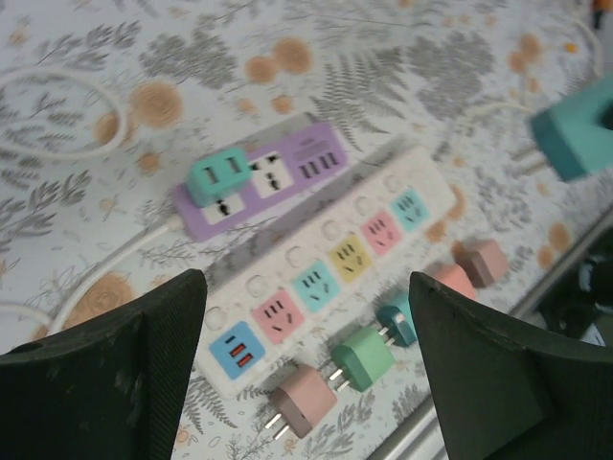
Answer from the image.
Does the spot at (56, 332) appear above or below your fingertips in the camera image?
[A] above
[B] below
B
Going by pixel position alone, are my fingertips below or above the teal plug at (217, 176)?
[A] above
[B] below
B
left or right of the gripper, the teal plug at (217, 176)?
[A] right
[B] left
B
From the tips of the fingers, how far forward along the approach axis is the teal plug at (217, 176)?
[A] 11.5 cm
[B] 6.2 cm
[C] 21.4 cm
A
